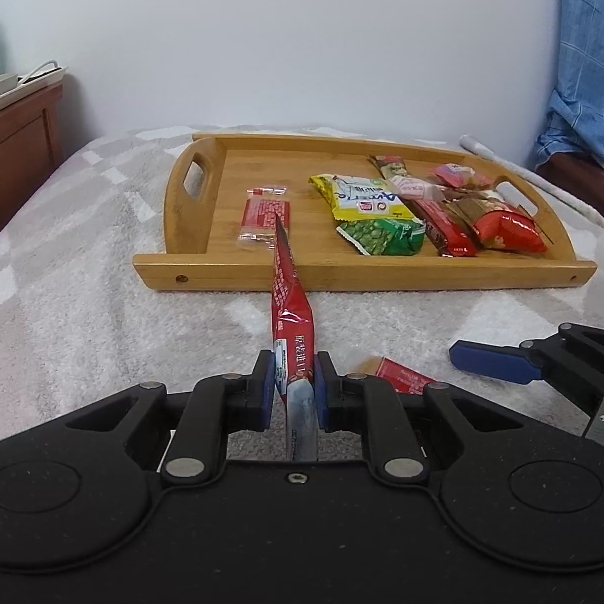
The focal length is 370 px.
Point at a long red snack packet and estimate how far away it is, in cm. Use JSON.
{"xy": [292, 316], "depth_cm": 16.6}
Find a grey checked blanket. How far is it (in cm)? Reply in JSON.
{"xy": [53, 325], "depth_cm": 21.4}
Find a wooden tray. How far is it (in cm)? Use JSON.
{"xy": [203, 257], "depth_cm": 22.6}
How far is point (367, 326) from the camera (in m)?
0.232
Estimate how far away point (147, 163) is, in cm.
40.9
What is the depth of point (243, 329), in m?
0.221
